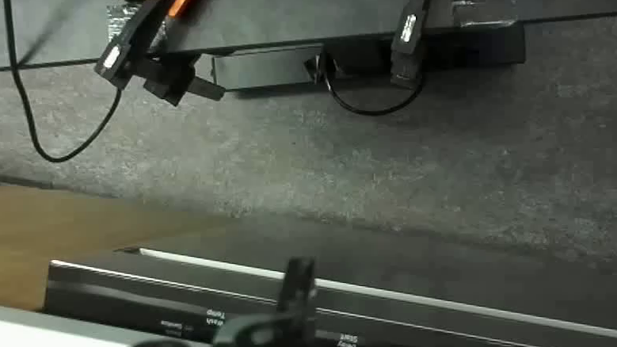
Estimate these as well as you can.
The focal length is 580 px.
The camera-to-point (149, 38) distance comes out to 478 millimetres.
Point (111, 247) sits 729 millimetres from the camera.
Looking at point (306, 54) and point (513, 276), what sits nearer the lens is point (513, 276).
